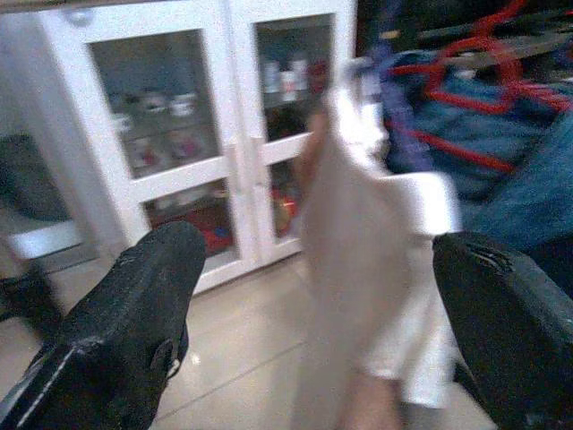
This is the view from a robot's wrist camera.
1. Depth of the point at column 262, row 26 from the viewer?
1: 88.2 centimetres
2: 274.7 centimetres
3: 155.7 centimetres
1: 88.2 centimetres
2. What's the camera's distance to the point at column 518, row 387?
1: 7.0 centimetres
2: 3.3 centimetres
1: 7.0 centimetres
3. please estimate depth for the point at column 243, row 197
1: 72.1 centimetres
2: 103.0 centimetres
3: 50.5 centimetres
2: 103.0 centimetres
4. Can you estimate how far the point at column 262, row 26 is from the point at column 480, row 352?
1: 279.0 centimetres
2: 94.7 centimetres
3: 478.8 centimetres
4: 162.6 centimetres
2: 94.7 centimetres
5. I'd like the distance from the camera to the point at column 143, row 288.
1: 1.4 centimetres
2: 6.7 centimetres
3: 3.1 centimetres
2: 6.7 centimetres
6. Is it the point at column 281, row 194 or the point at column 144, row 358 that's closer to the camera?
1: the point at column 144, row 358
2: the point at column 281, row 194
1: the point at column 144, row 358
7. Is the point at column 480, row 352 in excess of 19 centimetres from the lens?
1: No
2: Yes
1: No
